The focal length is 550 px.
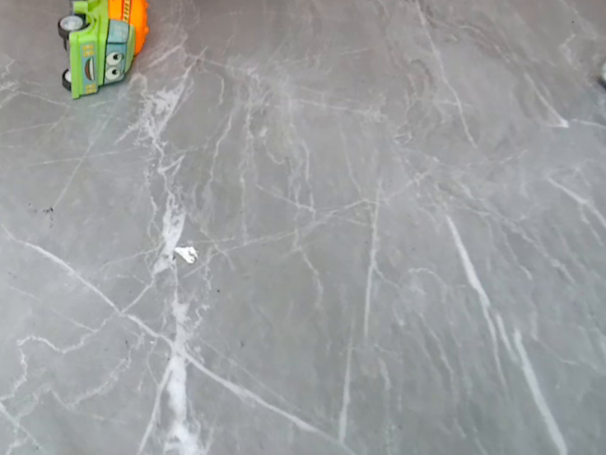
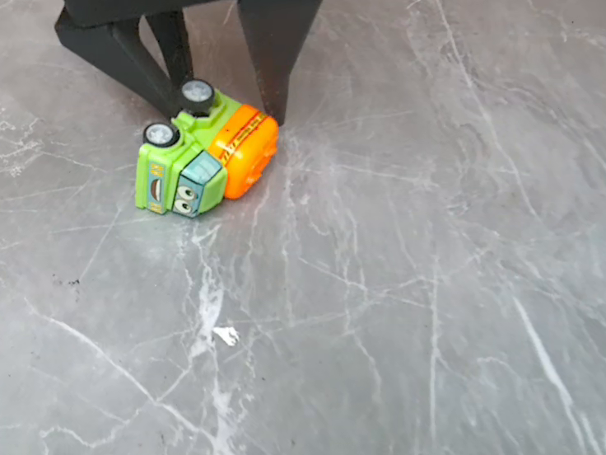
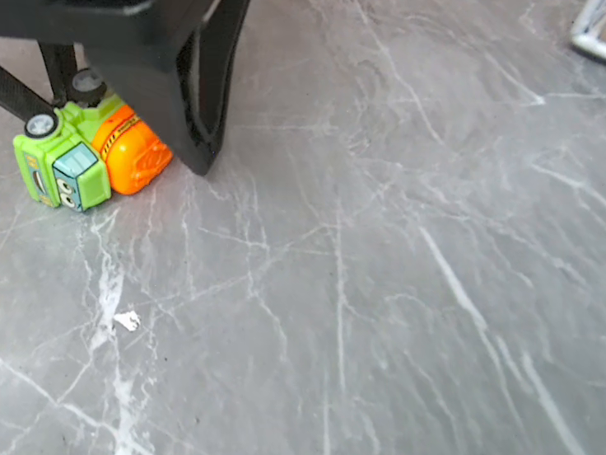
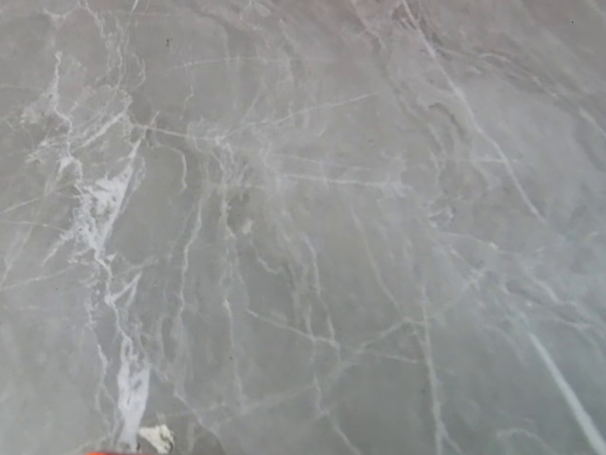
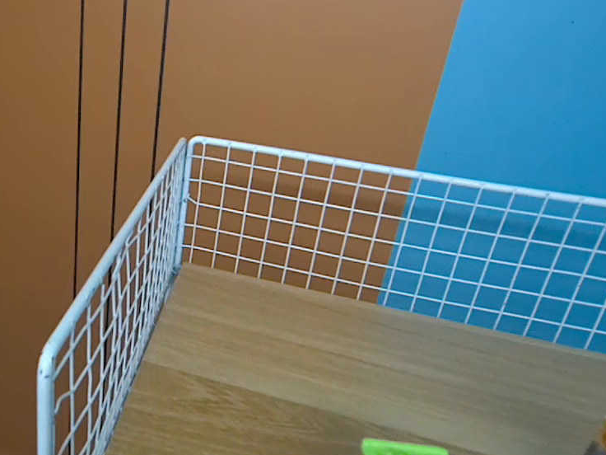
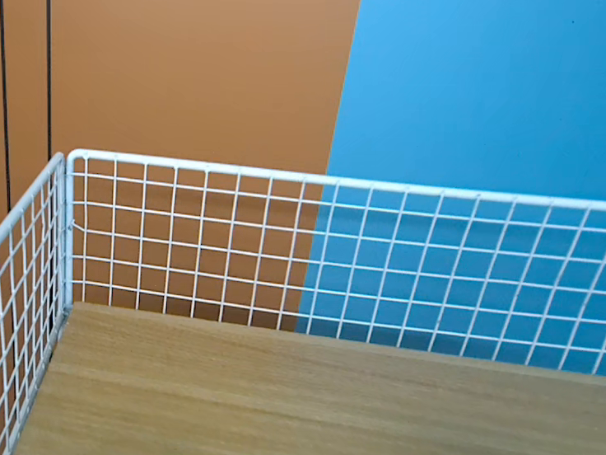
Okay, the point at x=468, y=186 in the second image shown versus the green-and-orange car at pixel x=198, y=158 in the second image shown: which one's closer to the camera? the green-and-orange car at pixel x=198, y=158 in the second image shown
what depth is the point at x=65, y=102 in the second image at about 8.9 inches
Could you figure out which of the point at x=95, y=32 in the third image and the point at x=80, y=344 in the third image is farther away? the point at x=80, y=344 in the third image
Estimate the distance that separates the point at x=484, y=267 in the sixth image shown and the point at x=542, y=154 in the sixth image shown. about 3.1 inches
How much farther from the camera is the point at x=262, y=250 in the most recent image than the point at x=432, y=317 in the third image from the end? 11.1 inches
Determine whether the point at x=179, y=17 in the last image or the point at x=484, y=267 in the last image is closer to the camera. the point at x=179, y=17 in the last image
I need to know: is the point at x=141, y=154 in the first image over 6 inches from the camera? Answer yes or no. yes
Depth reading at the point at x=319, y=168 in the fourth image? about 7.1 inches
